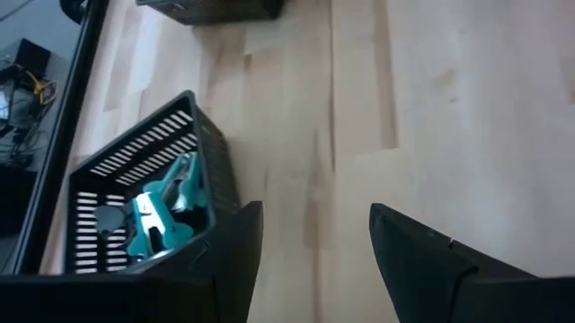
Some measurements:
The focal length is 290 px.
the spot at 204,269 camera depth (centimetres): 6.0
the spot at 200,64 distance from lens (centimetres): 30.5
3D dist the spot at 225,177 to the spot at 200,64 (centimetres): 15.1
